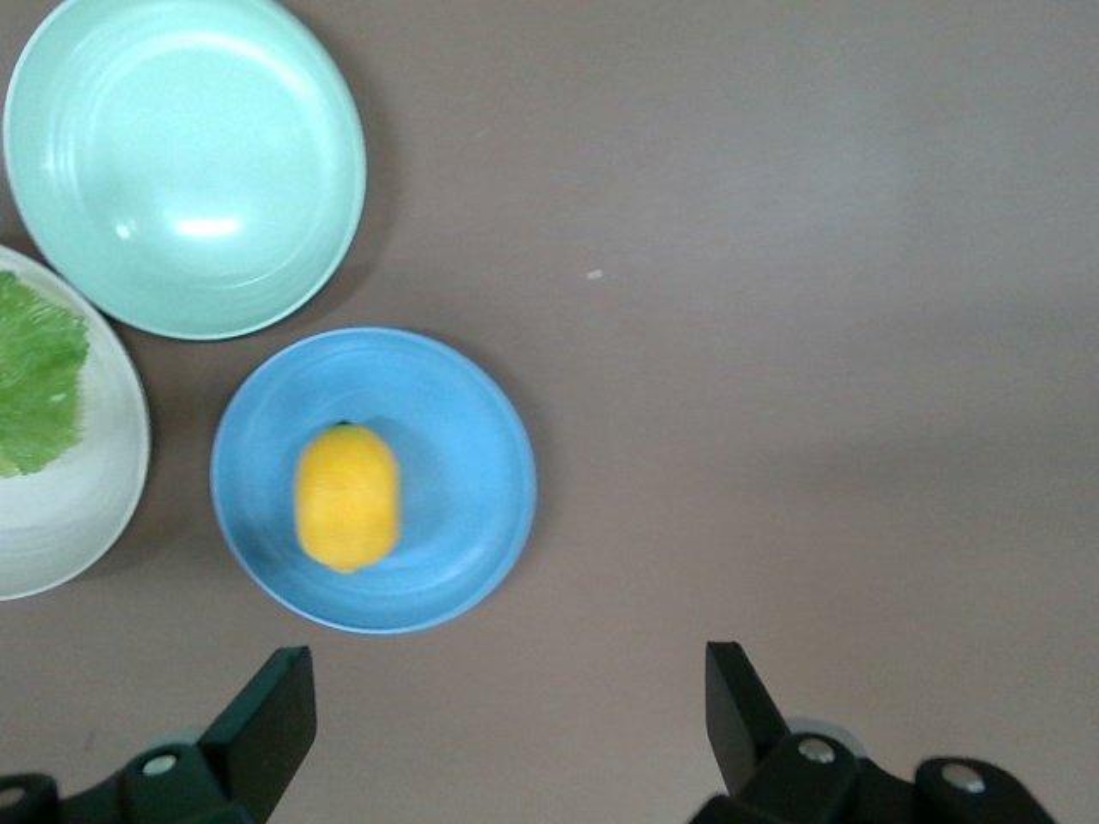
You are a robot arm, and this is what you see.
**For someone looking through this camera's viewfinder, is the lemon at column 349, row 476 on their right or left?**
Left.

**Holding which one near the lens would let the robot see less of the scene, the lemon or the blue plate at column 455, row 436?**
The blue plate.

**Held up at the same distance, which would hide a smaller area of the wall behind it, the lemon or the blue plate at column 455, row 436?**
The lemon.

